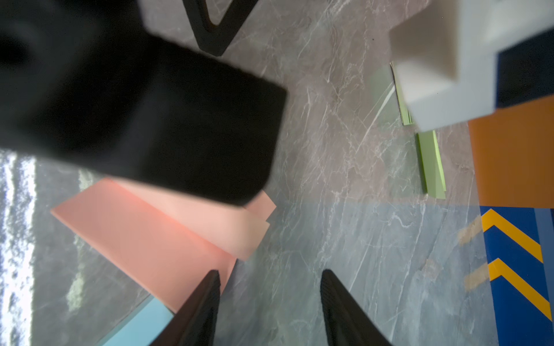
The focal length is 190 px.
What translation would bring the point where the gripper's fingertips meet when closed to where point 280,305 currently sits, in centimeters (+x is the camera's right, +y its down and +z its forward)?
(0.6, 3.9, 4.1)

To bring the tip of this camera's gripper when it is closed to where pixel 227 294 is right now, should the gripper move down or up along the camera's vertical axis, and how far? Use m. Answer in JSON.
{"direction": "down", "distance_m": 0.022}

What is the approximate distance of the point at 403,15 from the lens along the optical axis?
273mm

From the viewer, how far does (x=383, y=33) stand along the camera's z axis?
0.242m

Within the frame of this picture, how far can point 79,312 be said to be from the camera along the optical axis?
8.8 cm

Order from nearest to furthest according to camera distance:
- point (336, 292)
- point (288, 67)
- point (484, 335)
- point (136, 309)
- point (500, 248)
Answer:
point (336, 292) < point (136, 309) < point (288, 67) < point (484, 335) < point (500, 248)

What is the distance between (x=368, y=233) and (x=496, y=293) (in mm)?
393

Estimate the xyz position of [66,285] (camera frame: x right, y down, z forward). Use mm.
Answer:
(-92, 49, 87)

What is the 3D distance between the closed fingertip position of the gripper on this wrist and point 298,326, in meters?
0.076

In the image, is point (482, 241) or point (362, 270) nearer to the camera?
point (362, 270)

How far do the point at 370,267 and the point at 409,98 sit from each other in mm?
174

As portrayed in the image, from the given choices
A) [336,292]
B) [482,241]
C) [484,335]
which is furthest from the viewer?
[482,241]

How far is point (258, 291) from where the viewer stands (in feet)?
0.424

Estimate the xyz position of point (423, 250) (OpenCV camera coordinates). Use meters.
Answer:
(0.185, 0.092, 0.236)

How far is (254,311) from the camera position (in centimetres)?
12.6

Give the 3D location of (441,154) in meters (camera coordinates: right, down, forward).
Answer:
(0.255, -0.020, 0.289)

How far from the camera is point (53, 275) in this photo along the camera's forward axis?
0.085 metres

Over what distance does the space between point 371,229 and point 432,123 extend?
15.1 centimetres

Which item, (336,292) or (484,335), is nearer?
(336,292)

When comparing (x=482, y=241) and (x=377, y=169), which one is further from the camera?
(x=482, y=241)

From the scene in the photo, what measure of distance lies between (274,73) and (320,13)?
9.0cm

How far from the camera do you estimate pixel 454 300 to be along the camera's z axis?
0.858ft

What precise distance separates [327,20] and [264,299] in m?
0.236

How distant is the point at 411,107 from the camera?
0.205 feet

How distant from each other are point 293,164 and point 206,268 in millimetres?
90

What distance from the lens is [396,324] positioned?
0.642ft

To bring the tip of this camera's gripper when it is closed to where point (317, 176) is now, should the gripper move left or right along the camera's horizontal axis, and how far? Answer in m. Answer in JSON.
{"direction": "right", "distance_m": 0.039}
